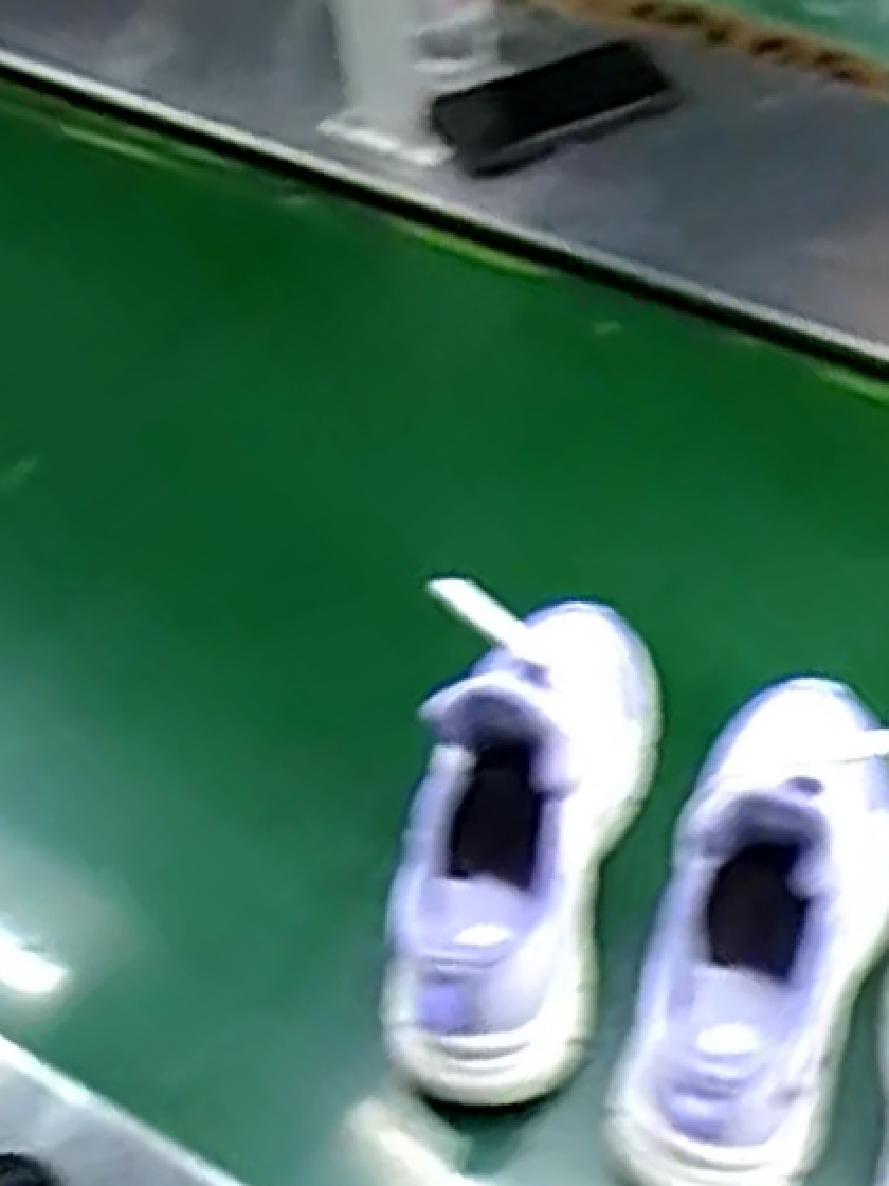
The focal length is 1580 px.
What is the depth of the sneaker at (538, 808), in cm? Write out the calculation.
Edges: (565, 600), (494, 1106)
Physical span across the view ≈ 22.1 cm
Apparent span = √((565 - 494)² + (1106 - 600)²) = 511 px
Distance from the camera = focal length × physical span / apparent span = 1580 × 22.1 / 511 = 68.3 cm
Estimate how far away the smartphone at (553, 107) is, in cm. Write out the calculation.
Edges: (442, 141), (663, 71)
Physical span across the view ≈ 15.8 cm
Apparent span = √((663 - 442)² + (141 - 71)²) = 232 px
Distance from the camera = focal length × physical span / apparent span = 1580 × 15.8 / 232 = 107.6 cm
